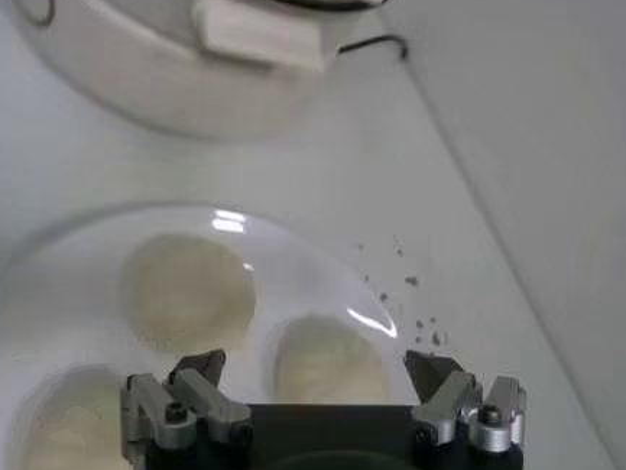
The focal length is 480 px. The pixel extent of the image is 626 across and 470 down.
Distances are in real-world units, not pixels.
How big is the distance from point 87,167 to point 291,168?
17.6 cm

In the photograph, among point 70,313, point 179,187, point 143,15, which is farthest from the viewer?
point 179,187

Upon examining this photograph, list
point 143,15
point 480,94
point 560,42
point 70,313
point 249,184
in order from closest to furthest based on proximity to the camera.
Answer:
point 70,313 < point 143,15 < point 249,184 < point 560,42 < point 480,94

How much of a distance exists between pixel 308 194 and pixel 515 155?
0.809 ft

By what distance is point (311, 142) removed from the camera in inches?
18.68

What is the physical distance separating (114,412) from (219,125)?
230mm

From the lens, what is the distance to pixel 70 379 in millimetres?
258

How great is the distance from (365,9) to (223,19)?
0.116 meters

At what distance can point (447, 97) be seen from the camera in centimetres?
59.6

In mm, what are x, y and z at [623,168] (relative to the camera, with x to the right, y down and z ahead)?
(282, -60, 445)

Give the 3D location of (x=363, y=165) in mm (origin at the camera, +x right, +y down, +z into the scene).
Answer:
(51, -71, 497)

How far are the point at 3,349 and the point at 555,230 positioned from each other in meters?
0.489

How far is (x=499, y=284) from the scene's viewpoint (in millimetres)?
507

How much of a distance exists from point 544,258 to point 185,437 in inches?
18.45

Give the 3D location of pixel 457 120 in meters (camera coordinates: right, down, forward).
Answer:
(0.173, -0.137, 0.587)

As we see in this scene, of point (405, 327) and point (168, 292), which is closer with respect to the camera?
point (168, 292)

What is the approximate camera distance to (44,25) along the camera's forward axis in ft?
1.123

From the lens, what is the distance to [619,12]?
0.440m

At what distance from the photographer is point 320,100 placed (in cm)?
51.6

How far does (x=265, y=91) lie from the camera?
375 mm

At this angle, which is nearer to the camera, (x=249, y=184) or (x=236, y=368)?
(x=236, y=368)

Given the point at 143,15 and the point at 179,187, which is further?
the point at 179,187

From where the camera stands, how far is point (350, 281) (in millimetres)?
370
